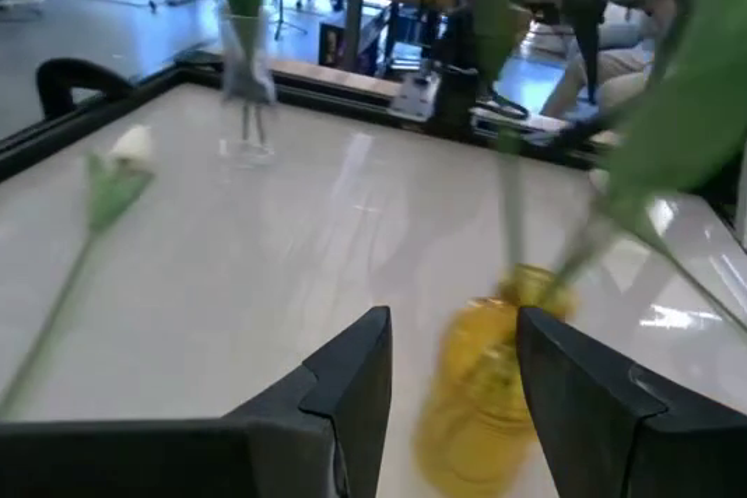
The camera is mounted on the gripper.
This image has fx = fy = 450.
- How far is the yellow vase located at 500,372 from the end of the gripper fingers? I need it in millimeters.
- 99 millimeters.
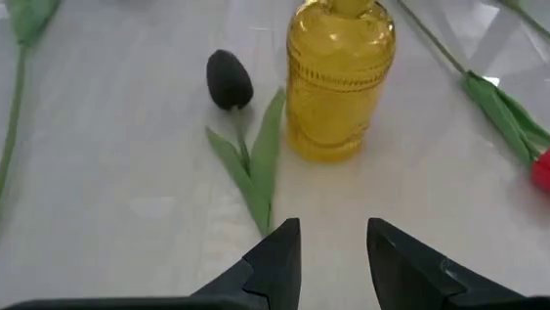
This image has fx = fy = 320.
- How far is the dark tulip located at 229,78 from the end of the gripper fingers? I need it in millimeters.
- 180 millimeters.
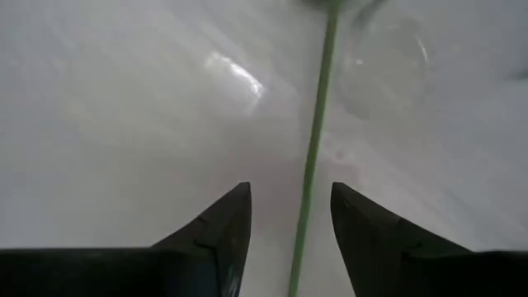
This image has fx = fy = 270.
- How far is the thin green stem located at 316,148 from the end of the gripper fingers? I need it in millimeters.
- 25 millimeters.
